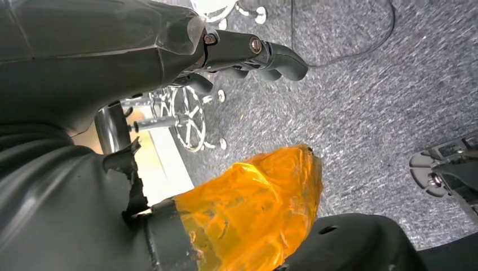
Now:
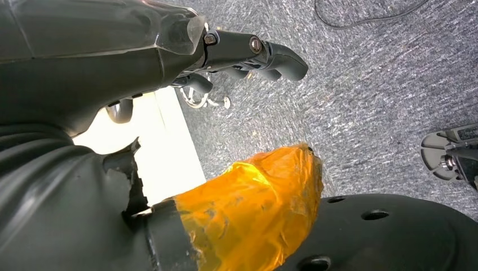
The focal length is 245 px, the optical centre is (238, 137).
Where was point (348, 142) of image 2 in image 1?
[342, 170]
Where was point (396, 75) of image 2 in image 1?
[374, 104]
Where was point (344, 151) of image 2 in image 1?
[339, 178]
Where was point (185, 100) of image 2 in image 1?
[183, 145]
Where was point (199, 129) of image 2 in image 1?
[199, 172]
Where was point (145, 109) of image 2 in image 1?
[144, 158]
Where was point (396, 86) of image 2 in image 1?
[376, 113]
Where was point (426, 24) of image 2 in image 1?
[390, 58]
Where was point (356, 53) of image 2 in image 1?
[335, 88]
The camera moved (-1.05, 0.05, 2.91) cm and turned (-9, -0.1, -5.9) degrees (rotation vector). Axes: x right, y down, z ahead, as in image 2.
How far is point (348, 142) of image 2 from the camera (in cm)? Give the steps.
Match in image 1: (342, 170)
Lens distortion: small
With the camera's turn undone = (342, 170) rotated by (9, 0.1, 5.9) degrees = (339, 142)
Disparity in x = 339 - 348 = -9 px, too small to triangulate
Estimated depth ~ 64.5 cm
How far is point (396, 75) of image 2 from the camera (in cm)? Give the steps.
Match in image 1: (374, 104)
Lens distortion: small
With the camera's turn undone = (374, 104) rotated by (9, 0.1, 5.9) degrees = (383, 79)
Disparity in x = 383 - 396 = -13 px
Pixels from centre = 383 - 238 = 145 px
Depth = (focal length * move right - pixels from centre * move ahead) / disparity = (245 * (-1.05) - 145 * 2.91) / (-13) = (-257.25 - 421.95) / (-13) = -679.2 / (-13) = 52.2 cm
